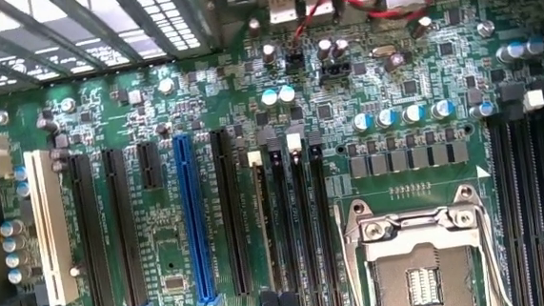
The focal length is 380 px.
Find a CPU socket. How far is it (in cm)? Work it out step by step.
Position in the image: (417, 283)
Edge pixels: (354, 296), (500, 276)
Span in the image = √((500 - 354)² + (296 - 276)²) = 147 px
Physical span ≈ 7.5 cm
Depth = focal length × physical span / span in the image = 380 × 7.5 / 147 = 19.4 cm
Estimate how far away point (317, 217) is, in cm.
20.0
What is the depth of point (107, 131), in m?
0.21
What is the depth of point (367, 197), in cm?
20.1
